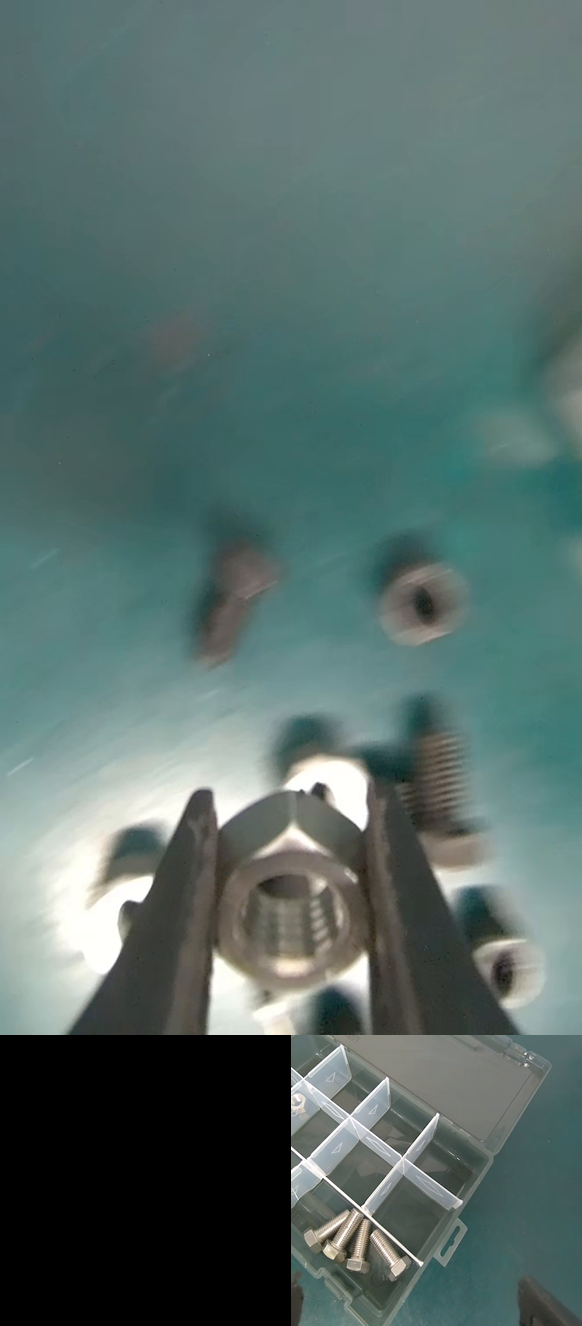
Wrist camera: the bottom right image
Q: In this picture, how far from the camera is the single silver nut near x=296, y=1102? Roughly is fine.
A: The single silver nut near x=296, y=1102 has a depth from the camera of 0.25 metres.
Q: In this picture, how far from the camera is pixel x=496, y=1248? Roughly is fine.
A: Pixel x=496, y=1248 has a depth from the camera of 0.27 metres.
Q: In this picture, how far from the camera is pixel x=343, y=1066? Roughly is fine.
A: Pixel x=343, y=1066 has a depth from the camera of 0.28 metres.
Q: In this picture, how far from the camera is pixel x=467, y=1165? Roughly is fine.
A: Pixel x=467, y=1165 has a depth from the camera of 0.29 metres.
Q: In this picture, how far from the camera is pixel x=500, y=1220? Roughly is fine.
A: Pixel x=500, y=1220 has a depth from the camera of 0.28 metres.
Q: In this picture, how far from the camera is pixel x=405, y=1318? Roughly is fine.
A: Pixel x=405, y=1318 has a depth from the camera of 0.24 metres.
